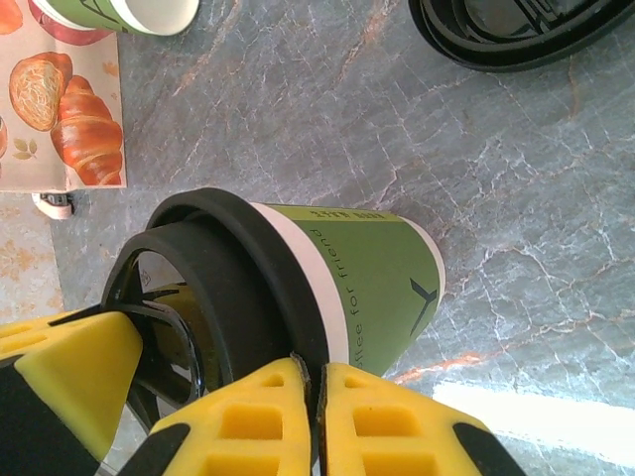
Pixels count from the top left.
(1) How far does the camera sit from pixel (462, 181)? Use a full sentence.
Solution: The camera's distance to pixel (462, 181) comes out to 157 mm.
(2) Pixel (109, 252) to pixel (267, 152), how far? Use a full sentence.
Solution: Pixel (109, 252) and pixel (267, 152) sit about 227 mm from each other.
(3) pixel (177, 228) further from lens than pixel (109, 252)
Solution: no
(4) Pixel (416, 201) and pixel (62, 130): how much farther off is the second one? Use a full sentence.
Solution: The depth gap between pixel (416, 201) and the farther pixel (62, 130) is 158 mm.
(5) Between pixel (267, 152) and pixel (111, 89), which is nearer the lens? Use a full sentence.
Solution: Of pixel (111, 89) and pixel (267, 152), nearest the camera position is pixel (267, 152).
